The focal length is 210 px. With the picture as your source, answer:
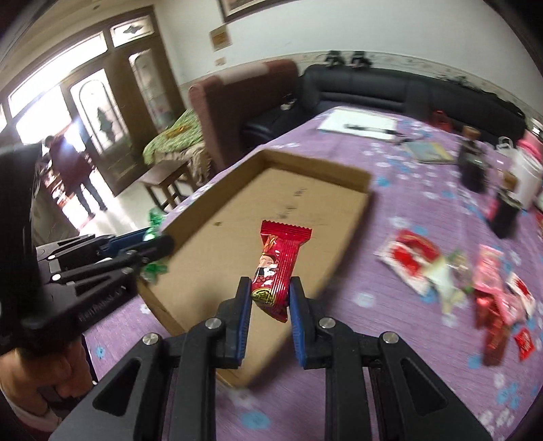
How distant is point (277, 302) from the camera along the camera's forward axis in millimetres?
104

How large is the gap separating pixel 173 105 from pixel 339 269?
3.449 m

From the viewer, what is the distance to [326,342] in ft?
0.224

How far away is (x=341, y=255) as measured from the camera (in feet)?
0.747

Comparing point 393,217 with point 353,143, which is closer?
point 393,217

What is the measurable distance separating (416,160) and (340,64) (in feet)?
4.562

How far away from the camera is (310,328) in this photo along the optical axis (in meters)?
0.074

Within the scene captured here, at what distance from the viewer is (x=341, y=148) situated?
0.391 metres

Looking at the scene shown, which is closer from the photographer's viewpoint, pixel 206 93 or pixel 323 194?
pixel 323 194

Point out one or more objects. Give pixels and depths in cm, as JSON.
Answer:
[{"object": "red snack packet", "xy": [277, 267], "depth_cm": 11.7}]

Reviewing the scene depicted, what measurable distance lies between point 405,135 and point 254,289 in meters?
0.519

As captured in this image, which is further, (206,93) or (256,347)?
(206,93)

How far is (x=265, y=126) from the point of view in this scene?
1.220 m

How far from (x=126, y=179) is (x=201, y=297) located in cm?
308.6

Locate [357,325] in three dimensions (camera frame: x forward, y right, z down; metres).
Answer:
(0.171, 0.083, 0.093)

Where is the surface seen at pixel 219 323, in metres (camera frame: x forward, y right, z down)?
(0.075, -0.020, 0.038)

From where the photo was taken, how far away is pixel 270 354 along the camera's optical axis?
0.138 metres

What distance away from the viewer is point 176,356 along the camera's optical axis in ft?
0.198
